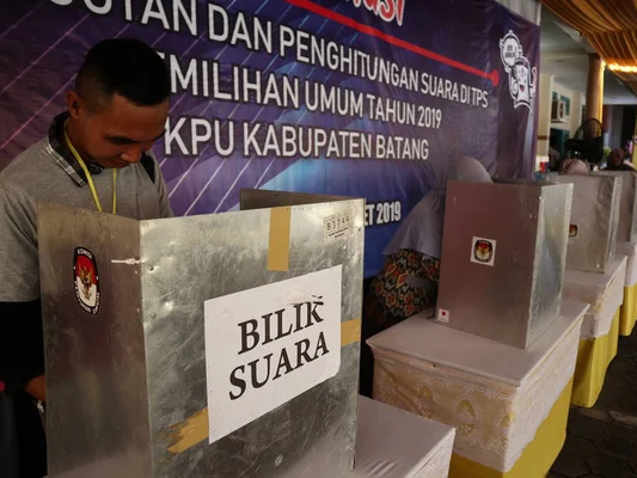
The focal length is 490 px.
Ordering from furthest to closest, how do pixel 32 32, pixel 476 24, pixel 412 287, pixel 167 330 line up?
1. pixel 476 24
2. pixel 412 287
3. pixel 32 32
4. pixel 167 330

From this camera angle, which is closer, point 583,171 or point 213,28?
point 213,28

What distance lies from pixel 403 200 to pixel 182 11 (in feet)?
4.47

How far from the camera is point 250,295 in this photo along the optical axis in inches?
20.8

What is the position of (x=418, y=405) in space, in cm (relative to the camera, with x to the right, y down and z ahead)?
(27, 45, 133)

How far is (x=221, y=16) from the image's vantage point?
1.51 metres

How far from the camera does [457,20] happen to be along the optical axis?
2.74 metres

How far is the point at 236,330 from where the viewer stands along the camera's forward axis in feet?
1.72

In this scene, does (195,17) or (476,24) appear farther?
(476,24)

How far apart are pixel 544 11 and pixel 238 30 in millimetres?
4549

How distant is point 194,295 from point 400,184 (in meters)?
2.01

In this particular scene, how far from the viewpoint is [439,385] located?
4.18 ft

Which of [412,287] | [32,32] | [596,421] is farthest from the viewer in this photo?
[596,421]

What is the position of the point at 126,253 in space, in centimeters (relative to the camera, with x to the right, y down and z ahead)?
(-17, 1, 44)

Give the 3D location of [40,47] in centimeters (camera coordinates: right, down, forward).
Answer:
(-64, -44, 115)

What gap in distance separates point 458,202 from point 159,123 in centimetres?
88

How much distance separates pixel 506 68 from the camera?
3.34 meters

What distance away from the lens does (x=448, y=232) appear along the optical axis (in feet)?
4.55

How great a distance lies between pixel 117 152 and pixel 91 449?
41 centimetres

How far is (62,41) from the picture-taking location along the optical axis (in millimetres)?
1181

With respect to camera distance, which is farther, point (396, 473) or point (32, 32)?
point (32, 32)

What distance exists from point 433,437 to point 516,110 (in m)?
3.24

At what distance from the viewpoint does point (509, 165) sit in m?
3.54
